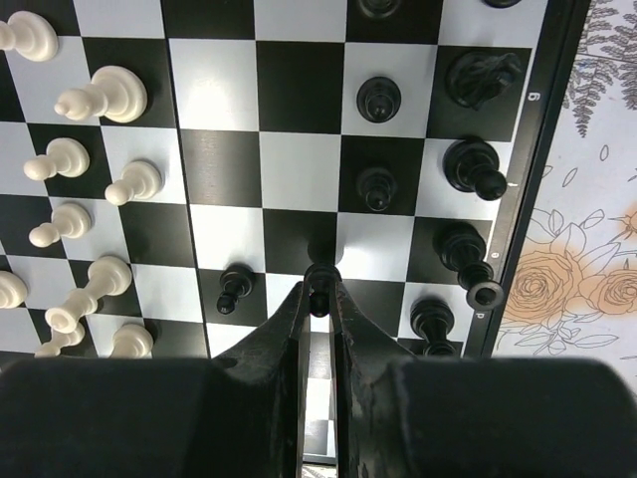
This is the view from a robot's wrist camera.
Looking at the picture, what's the actual width of the small black pawn seen at column 237, row 278?

0.013 m

